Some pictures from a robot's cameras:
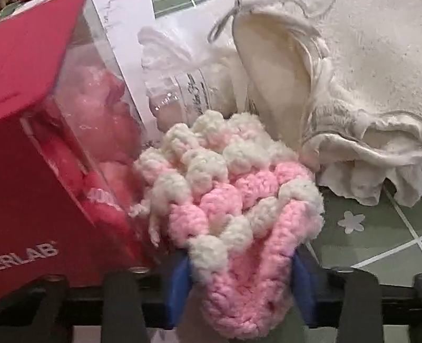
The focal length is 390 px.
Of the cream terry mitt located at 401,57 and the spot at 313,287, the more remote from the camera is the cream terry mitt located at 401,57.
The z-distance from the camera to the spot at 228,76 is 0.21 m.
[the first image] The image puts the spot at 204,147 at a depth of 0.17 m.
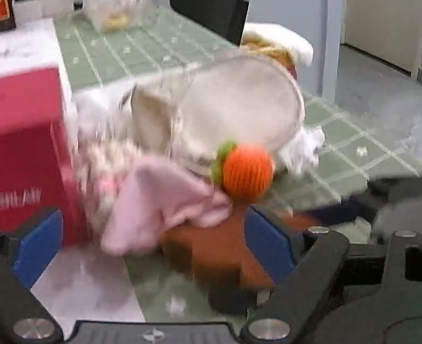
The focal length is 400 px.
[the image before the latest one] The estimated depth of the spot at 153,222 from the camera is 0.16 m.
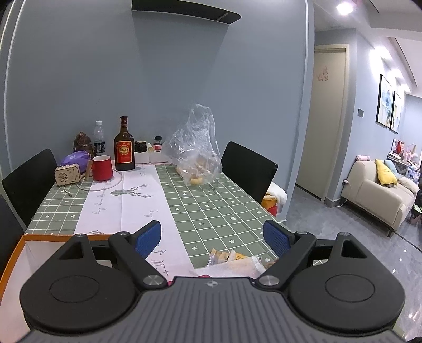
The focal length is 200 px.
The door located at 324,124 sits 2.50 m from the camera.
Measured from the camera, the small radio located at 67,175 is 0.65 m away.
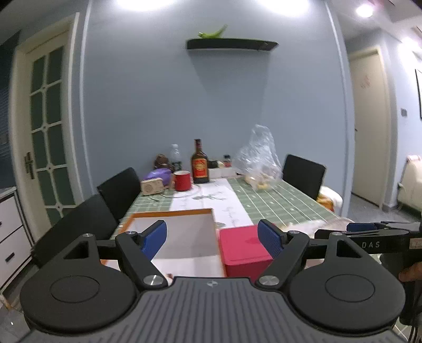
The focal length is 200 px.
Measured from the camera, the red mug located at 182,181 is 1.00 m away.
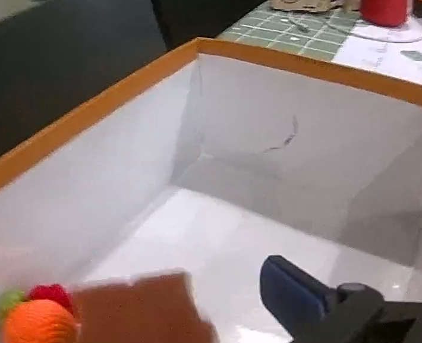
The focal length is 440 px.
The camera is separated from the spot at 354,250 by 0.32 m.
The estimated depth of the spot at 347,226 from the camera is 0.33 m.
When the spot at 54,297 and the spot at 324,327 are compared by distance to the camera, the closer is the spot at 324,327.
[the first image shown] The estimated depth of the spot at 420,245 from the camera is 0.17 m.
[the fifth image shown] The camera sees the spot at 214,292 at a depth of 0.29 m.
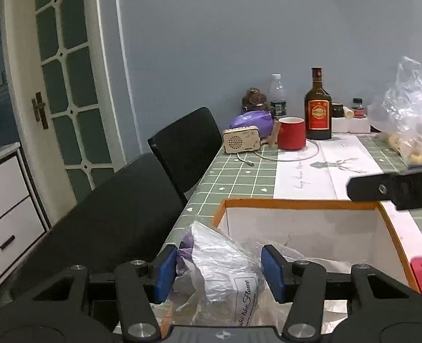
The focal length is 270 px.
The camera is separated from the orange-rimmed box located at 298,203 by 0.34 m.
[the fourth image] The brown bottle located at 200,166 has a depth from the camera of 1.11 m.
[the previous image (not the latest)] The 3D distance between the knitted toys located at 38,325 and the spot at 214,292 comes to 0.12 m.
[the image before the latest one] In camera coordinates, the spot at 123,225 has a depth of 0.33 m.
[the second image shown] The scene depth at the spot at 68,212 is 0.30 m.
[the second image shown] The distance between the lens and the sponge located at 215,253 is 0.28 m.
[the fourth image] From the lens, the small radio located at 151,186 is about 0.98 m away.
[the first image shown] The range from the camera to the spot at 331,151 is 0.17 m.
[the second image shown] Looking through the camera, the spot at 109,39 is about 0.80 m away.
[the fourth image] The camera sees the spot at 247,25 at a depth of 1.10 m.
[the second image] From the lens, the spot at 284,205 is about 0.37 m away.
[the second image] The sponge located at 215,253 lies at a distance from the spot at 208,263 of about 0.01 m.
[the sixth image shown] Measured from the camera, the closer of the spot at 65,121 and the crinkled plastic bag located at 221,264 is the crinkled plastic bag located at 221,264.
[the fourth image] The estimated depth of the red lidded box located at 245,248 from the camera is 0.32 m.
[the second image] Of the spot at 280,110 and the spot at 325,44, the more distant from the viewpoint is the spot at 325,44.
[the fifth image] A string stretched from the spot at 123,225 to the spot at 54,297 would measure 0.10 m.
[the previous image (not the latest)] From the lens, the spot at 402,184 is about 0.31 m away.
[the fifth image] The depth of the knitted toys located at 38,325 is 0.21 m.
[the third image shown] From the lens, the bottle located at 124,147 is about 0.83 m away.
